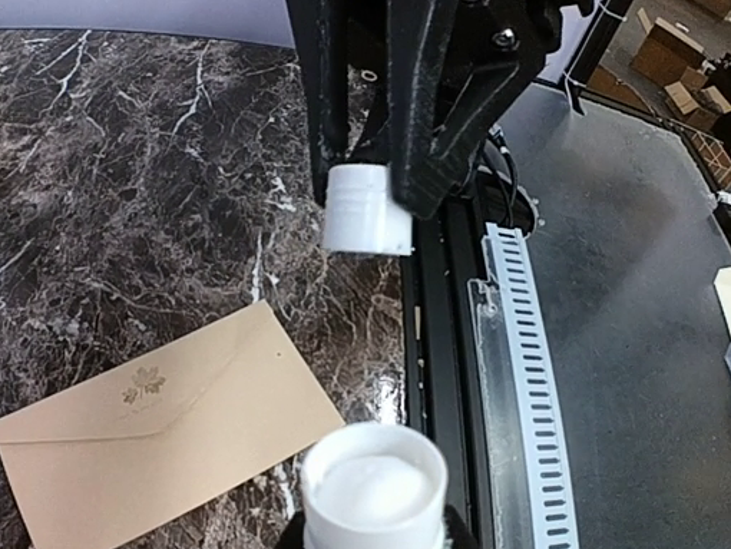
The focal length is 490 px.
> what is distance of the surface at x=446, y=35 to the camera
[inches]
Around 4.5 inches.
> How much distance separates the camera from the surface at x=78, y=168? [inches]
It's roughly 15.5 inches from the lens.
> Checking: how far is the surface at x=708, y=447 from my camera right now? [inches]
Depth: 14.4 inches.
